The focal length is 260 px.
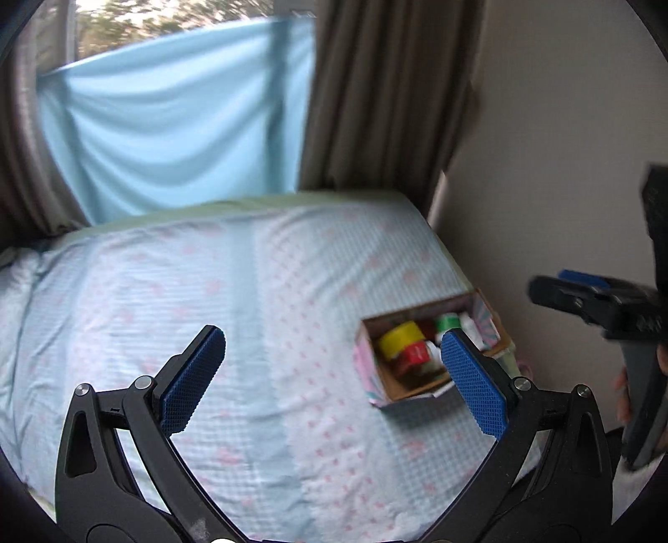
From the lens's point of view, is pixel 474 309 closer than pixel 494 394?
No

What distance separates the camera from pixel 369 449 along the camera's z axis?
15.27 inches

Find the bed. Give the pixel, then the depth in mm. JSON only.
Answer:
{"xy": [188, 285], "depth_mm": 598}

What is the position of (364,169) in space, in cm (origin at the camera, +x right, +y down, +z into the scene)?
(11.9, -33.3, 91.1)

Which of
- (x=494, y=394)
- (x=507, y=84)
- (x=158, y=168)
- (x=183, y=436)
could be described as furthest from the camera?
(x=158, y=168)

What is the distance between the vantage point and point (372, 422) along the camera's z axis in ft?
1.41

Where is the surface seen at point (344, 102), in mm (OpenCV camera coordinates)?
(37, -508, 720)

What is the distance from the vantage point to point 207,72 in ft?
2.04

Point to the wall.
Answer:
[543,146]

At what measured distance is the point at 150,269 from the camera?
0.61 metres

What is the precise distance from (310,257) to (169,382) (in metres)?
0.66

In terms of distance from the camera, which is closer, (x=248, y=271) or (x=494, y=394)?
(x=494, y=394)

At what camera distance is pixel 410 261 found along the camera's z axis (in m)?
0.77

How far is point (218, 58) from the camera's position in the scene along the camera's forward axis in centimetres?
60.4

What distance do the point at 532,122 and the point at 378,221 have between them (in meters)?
0.63

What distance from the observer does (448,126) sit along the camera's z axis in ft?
2.58

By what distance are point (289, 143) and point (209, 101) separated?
0.34 metres

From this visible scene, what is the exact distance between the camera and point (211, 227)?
2.433ft

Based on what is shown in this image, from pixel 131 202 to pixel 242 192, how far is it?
48.3cm
